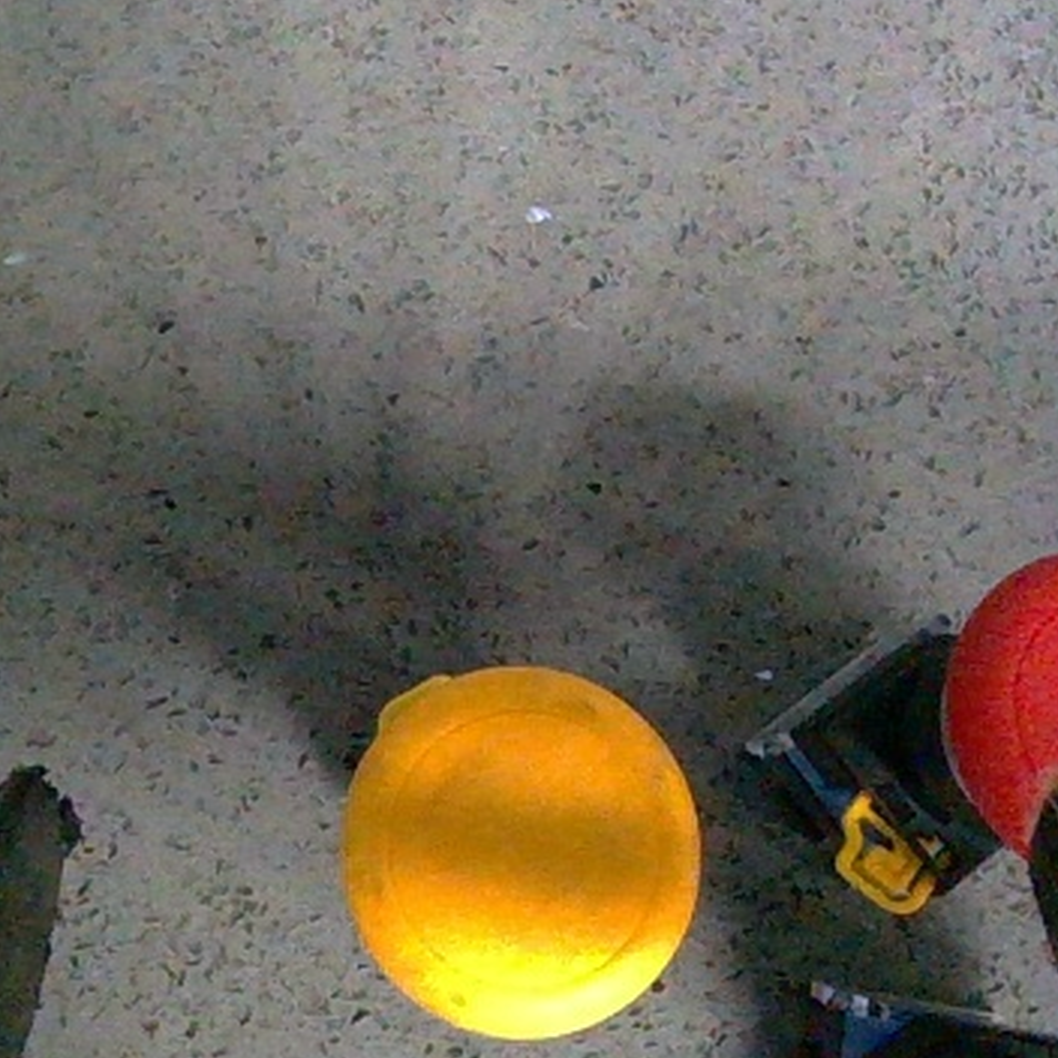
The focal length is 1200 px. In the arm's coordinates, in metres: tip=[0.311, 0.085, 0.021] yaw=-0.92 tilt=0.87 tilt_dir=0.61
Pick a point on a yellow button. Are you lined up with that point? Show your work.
Yellow button: at (521, 825)
Where the gripper would land if it went straight down: (497, 851)
Gap right in the image ≈ 0.002 m
Gap up in the image ≈ 0.003 m
Image right, in the arm's axes = (cos(yaw), sin(yaw)) = (cos(-0.92), sin(-0.92)) = (0.606, -0.796)
Image up, in the arm's axes = (-sin(yaw), cos(yaw)) = (0.796, 0.606)
Move = gap right × image right + gap up × image up = 0.002 × (0.606, -0.796) + 0.003 × (0.796, 0.606) = (0.004, 0.000) m
New position = tip + move = (0.311, 0.085) + (0.004, 0.000) = (0.315, 0.085) m
Distance to move = √(0.004² + 0.000²) = 0.004 m
Lined up (within 0.02 m)? 0.004 < 0.02, so yes
